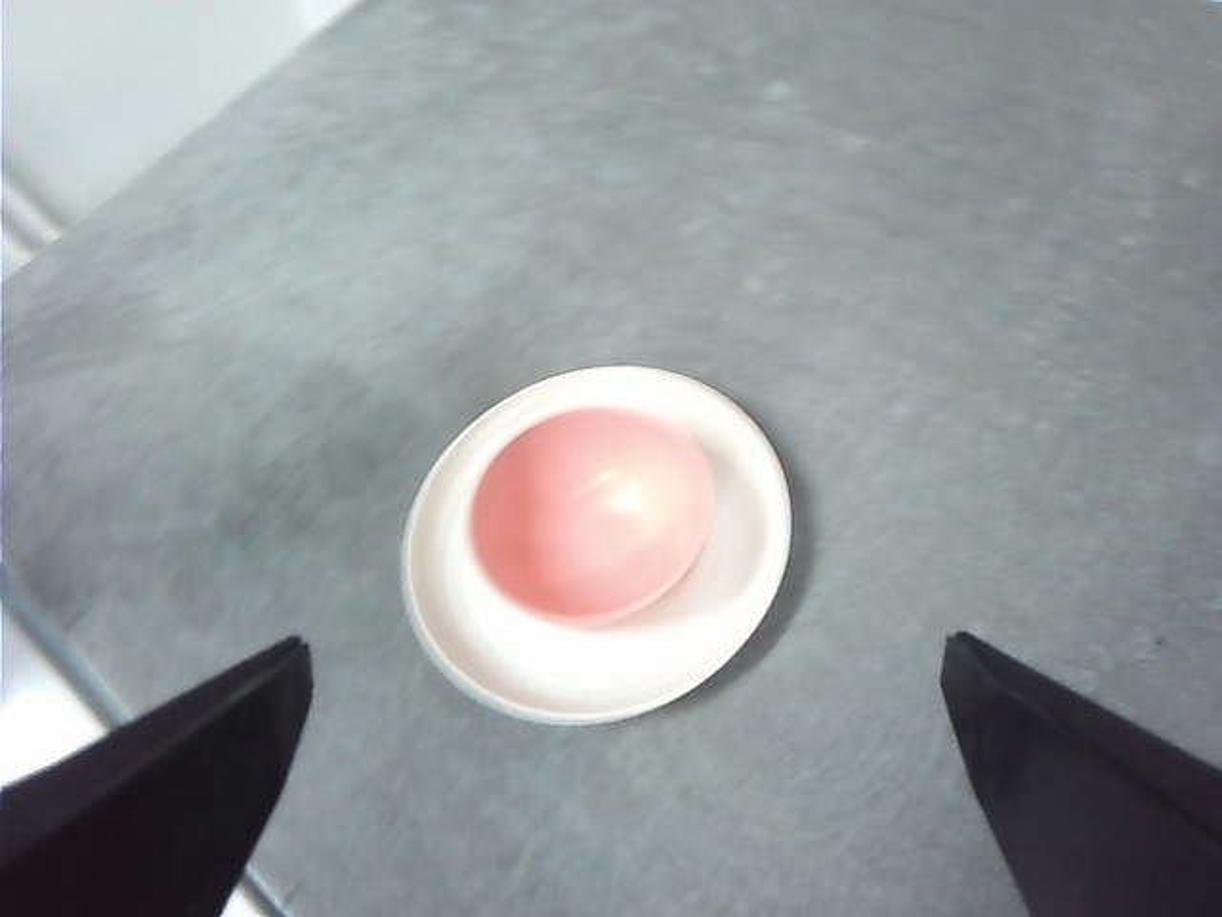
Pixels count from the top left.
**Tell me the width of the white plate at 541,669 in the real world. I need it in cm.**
20.4 centimetres.

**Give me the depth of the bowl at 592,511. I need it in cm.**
45.5 centimetres.

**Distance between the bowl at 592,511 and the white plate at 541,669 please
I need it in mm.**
86 millimetres.

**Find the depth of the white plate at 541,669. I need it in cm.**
42.1 centimetres.

